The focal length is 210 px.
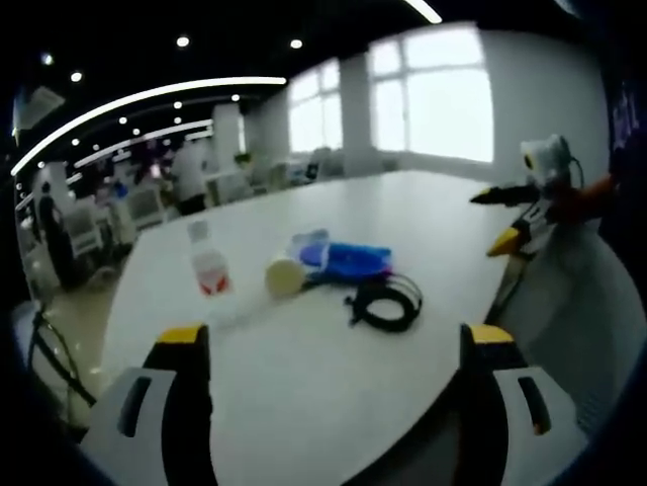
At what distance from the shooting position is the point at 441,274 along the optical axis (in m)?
0.41

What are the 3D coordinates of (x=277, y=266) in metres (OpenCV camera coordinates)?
(-0.093, 0.051, 0.363)

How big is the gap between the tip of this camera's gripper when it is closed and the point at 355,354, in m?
0.17

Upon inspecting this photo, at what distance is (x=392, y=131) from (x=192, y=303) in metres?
3.01

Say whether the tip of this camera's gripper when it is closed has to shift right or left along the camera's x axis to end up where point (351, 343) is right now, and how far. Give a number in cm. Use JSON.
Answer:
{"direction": "right", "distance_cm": 3.1}

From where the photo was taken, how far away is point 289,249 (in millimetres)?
548

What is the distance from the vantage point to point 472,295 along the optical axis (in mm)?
335

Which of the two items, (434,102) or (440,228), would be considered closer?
(440,228)

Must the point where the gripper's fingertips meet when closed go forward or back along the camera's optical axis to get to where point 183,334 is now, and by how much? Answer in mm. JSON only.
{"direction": "back", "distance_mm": 44}

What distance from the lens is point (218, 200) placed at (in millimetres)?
2913

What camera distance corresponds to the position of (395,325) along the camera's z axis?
28.8 cm

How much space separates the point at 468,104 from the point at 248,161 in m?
3.46

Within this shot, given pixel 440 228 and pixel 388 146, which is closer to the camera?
pixel 440 228

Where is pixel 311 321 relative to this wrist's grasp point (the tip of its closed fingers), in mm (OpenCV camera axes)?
(-28, 82, 198)

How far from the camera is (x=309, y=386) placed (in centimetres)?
21.5

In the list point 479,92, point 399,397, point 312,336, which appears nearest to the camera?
point 399,397

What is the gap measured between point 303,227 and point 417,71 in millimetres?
2723

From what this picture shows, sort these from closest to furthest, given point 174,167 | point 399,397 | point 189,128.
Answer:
point 399,397 → point 174,167 → point 189,128

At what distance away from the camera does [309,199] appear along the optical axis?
1.04 meters

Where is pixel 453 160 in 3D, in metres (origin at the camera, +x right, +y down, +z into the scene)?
(1.435, -0.904, 2.121)

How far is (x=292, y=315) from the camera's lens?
336 mm

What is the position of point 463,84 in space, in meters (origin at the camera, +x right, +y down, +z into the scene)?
(1.506, -1.739, 1.630)

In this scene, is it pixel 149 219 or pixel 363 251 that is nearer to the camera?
pixel 363 251

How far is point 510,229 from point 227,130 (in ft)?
19.93

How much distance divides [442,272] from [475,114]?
2.35 meters

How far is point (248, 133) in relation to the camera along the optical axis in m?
5.85

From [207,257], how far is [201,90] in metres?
5.63
